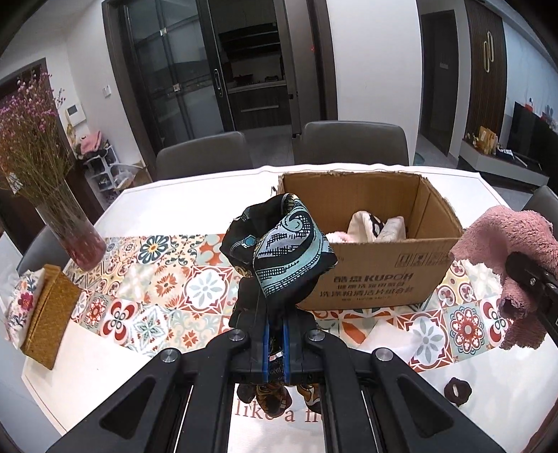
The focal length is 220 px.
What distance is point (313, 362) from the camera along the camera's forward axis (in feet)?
0.21

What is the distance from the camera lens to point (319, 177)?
0.32 metres

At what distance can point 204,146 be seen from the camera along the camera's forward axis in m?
0.71

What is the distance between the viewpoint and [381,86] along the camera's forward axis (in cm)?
107.8

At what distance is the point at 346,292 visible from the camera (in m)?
0.27

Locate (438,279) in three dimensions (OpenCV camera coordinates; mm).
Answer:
(220, 70, 239)

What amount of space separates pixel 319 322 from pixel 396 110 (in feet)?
4.78

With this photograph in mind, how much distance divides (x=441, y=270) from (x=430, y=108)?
3.71m

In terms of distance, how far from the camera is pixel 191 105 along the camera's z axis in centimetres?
139.4

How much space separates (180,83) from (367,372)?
1797mm

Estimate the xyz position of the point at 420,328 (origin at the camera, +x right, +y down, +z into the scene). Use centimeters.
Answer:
(21.9, 15.3, 25.9)

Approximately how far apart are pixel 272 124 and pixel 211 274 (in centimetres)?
333.1

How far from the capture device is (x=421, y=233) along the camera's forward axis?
0.31 meters

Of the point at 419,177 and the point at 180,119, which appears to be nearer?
the point at 419,177

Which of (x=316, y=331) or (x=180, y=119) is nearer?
(x=316, y=331)

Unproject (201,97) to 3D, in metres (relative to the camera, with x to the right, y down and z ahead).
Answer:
(-0.562, -0.956, 1.350)

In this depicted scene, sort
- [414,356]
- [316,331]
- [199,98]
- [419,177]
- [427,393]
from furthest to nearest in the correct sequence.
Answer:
[199,98] > [419,177] > [414,356] > [316,331] > [427,393]

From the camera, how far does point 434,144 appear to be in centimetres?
255.9

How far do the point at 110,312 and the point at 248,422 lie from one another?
14.23 inches

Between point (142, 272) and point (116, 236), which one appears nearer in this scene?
point (142, 272)

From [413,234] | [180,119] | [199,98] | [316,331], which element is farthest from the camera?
[180,119]

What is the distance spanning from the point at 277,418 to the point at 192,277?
0.29 m

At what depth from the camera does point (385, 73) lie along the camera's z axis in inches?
39.81
